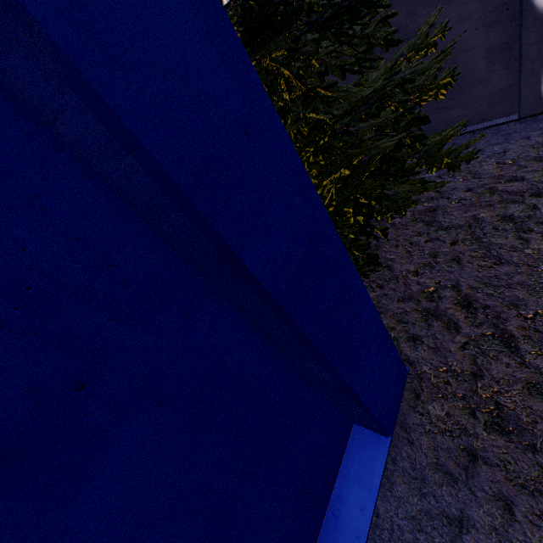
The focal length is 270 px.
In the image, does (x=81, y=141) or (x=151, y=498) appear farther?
(x=151, y=498)

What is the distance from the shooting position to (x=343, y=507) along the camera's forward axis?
10.8ft

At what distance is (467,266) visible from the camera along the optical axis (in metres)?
4.54

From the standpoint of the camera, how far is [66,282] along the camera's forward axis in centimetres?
137

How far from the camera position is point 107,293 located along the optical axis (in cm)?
150

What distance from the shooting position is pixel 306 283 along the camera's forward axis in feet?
6.66

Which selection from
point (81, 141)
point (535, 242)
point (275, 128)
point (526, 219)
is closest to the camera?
point (81, 141)

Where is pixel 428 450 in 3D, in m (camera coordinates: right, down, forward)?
(1.90, 2.15, 3.27)

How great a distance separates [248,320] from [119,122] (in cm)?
161

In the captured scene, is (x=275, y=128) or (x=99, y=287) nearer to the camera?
(x=99, y=287)

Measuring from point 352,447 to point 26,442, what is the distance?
3630 mm

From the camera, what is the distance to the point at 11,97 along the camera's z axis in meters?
1.20

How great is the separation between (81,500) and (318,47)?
18.5ft

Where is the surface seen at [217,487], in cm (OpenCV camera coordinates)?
(-42, 168, 211)

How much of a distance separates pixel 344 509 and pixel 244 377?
8.17ft

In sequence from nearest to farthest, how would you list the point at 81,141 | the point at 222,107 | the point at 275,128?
1. the point at 81,141
2. the point at 222,107
3. the point at 275,128

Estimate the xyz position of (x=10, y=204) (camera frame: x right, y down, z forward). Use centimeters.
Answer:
(-116, -30, 121)

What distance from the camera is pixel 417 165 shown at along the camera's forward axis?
15.5 feet

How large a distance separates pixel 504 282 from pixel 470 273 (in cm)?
46

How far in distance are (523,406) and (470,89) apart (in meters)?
6.86

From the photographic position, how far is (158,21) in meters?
1.17

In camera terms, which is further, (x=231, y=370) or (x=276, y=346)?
(x=276, y=346)

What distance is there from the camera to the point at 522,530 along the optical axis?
2.55 m
